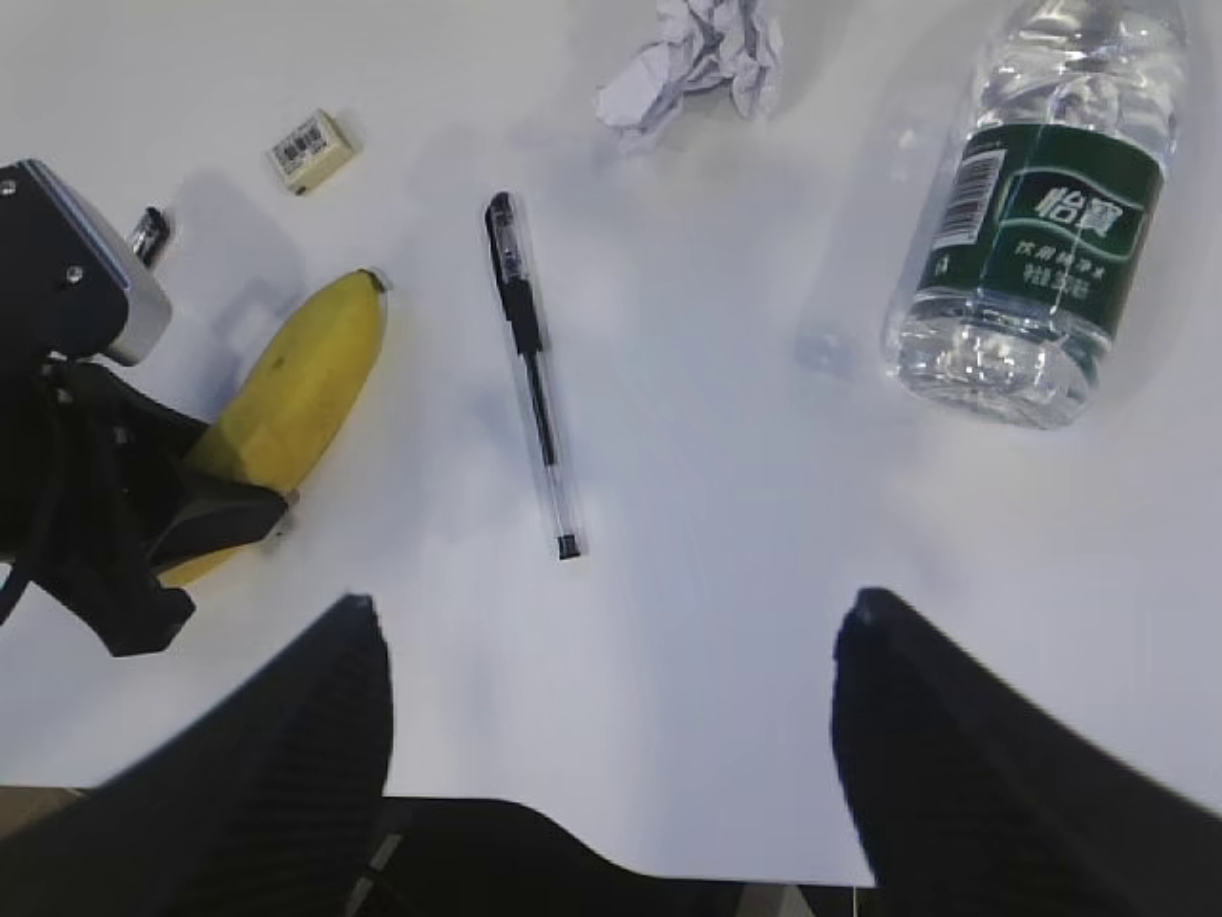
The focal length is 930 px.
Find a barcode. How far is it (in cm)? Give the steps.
Position in the image: (308, 146)
Endpoints: (279, 163), (321, 129)
Span in the image = sqrt((321 - 279)**2 + (163 - 129)**2) = 54 px
Physical span ~ 2.4 cm
Distance from the camera = focal length * physical span / span in the image = 930 * 2.4 / 54 = 41.3 cm
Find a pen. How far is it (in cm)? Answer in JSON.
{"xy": [531, 373], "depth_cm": 37.4}
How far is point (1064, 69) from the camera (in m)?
0.288
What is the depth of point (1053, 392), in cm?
28.1
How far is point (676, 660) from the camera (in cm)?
34.7
